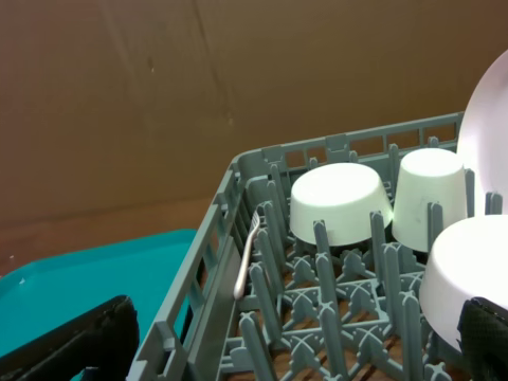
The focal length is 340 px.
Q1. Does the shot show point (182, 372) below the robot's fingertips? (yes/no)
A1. yes

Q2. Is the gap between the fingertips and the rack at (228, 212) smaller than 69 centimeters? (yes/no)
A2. yes

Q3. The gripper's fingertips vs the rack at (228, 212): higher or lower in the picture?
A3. lower

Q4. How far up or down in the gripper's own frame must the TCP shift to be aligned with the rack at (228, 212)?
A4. down: 11.5 centimeters

